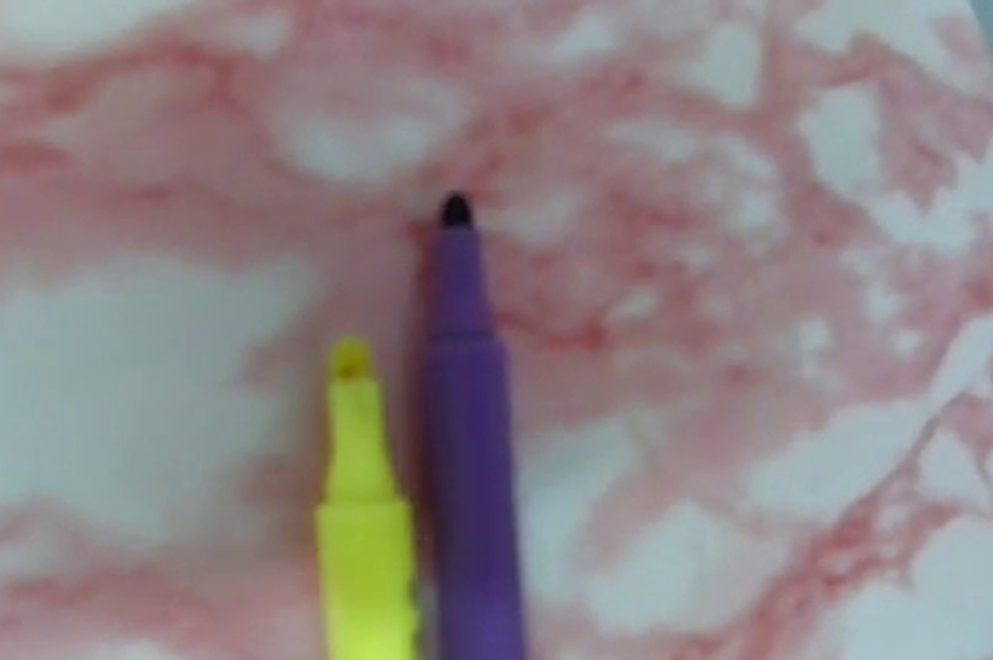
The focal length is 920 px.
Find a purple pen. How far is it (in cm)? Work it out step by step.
Location: (466, 403)
Endpoints: (434, 534), (515, 528)
Apparent size = sqrt((515 - 434)**2 + (534 - 528)**2) = 81 px
True size ~ 1.3 cm
Distance from the camera = focal length * true size / apparent size = 920 * 1.3 / 81 = 14.8 cm
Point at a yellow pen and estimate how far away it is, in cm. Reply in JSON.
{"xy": [364, 516], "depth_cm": 14.0}
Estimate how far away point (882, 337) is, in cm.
19.3
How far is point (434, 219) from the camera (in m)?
0.161
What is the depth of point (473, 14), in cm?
16.7
